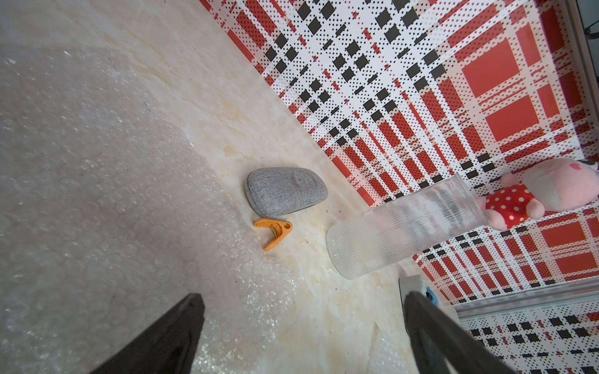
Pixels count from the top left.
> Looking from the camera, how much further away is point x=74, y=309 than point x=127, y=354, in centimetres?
~5.9 centimeters.
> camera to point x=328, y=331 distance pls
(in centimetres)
~25.8 centimeters.
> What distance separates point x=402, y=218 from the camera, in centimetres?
~28.7 centimeters.
